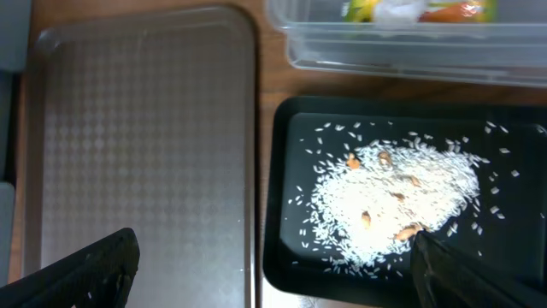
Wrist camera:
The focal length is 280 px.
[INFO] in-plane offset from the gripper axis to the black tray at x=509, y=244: right: 22.8 centimeters and down: 11.8 centimeters
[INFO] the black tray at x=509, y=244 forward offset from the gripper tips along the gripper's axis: 13.3 centimeters
